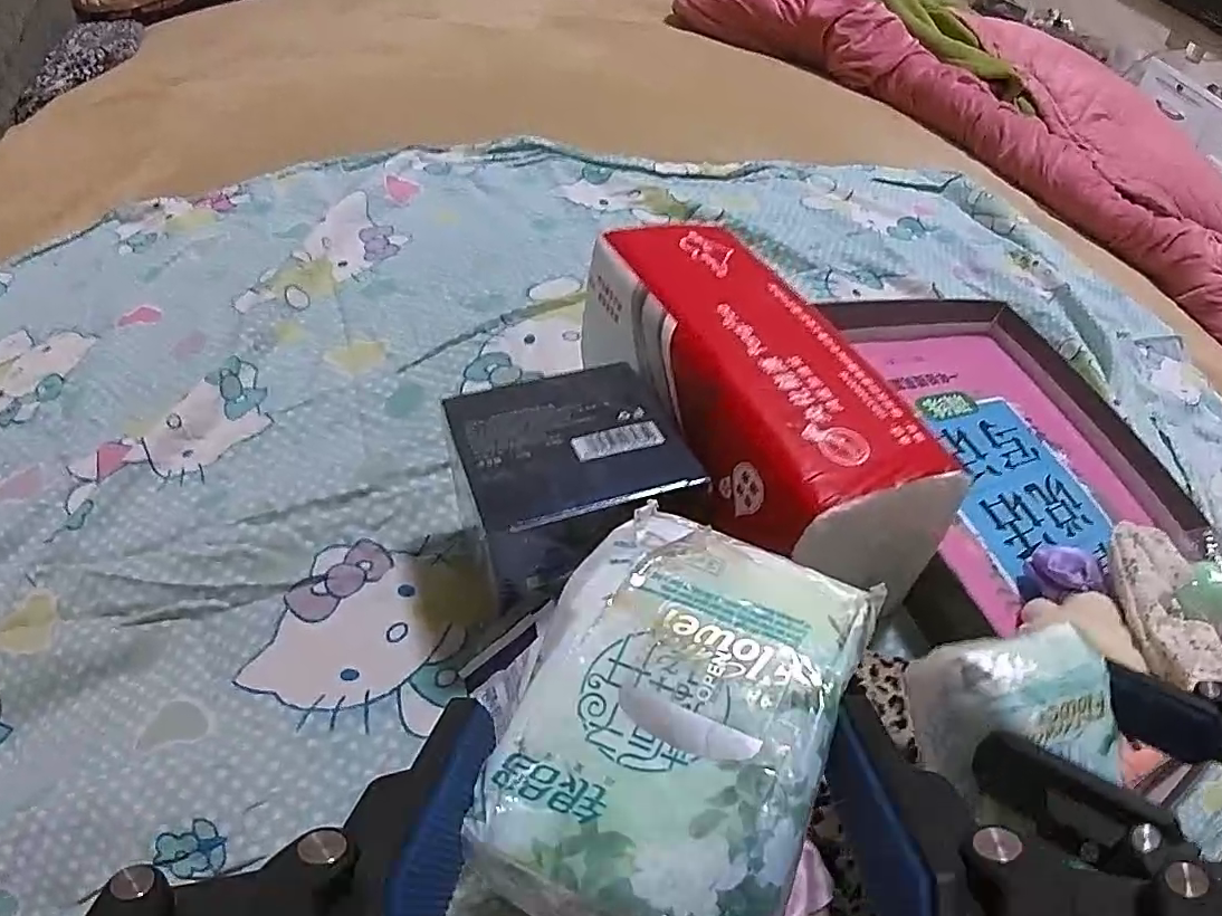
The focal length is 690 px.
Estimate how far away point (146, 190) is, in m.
0.391
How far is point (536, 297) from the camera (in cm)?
37.5
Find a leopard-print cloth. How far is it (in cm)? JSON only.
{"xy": [882, 677], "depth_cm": 22.8}
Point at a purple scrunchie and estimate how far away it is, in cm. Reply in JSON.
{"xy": [1062, 571], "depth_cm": 26.9}
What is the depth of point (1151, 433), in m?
0.422
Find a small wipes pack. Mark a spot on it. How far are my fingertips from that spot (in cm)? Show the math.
Where the fingertips would meet: at (661, 711), depth ≈ 13.1 cm
Small wipes pack: at (647, 788), depth ≈ 10.0 cm
Ahead = object depth − fingertip depth = 10.0 − 13.1 = -3.1 cm
Right of the fingertips ≈ -0.2 cm
Down from the fingertips ≈ 0.4 cm
Straight-line distance = √(ahead² + right² + down²) = √((-3.1)² + (-0.2)² + 0.4²) = 3.1 cm
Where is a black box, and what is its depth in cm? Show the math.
Pixel: (554, 460)
Edge pixels: (462, 510), (671, 423)
Apparent size = √((671 − 462)² + (510 − 423)²) = 226 px
Physical size ≈ 7.7 cm
Distance from the camera = focal length × physical size ÷ apparent size = 690 × 7.7 ÷ 226 = 23.5 cm
